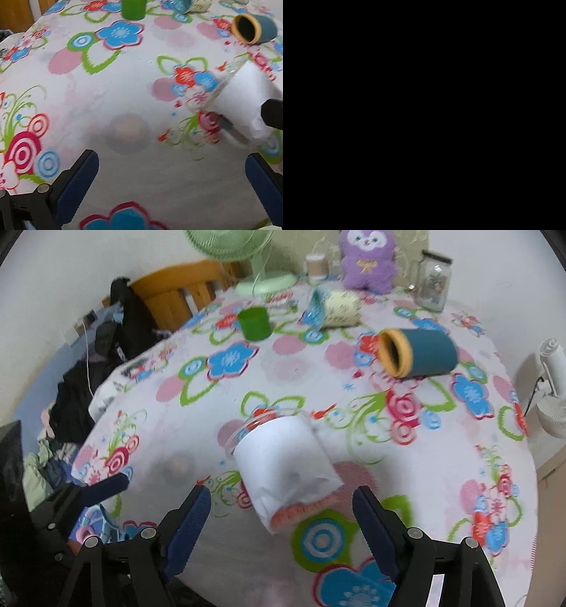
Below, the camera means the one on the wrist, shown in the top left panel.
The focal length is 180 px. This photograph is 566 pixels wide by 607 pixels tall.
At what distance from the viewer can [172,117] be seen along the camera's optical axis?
0.626 feet

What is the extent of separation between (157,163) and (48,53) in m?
0.239

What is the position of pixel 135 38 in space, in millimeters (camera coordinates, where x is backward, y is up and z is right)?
(-270, 124, -13)

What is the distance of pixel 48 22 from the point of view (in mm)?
305

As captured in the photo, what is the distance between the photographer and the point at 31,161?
6.17 inches

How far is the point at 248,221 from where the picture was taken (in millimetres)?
126

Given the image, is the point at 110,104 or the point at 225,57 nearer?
the point at 110,104

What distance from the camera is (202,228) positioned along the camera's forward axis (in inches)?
5.02

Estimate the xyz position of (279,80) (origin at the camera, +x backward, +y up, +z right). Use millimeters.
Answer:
(-231, 56, 236)

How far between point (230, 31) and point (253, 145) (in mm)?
256

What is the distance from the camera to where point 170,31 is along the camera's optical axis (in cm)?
28.4

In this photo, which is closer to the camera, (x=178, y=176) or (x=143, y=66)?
(x=178, y=176)

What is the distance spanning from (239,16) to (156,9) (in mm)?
178

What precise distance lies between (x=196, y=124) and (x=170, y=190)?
7.8cm

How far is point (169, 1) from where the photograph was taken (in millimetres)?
368

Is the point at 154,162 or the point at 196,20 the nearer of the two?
the point at 154,162

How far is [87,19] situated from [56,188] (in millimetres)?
329

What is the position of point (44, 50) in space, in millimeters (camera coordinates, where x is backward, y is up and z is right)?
(-252, 101, -168)

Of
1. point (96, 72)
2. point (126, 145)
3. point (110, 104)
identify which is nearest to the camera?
point (126, 145)

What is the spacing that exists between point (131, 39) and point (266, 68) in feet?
0.788

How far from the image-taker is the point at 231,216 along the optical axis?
0.131 meters

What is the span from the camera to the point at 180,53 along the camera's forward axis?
25.2 centimetres

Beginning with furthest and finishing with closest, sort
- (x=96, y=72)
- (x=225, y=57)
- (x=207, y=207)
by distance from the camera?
(x=225, y=57) → (x=96, y=72) → (x=207, y=207)
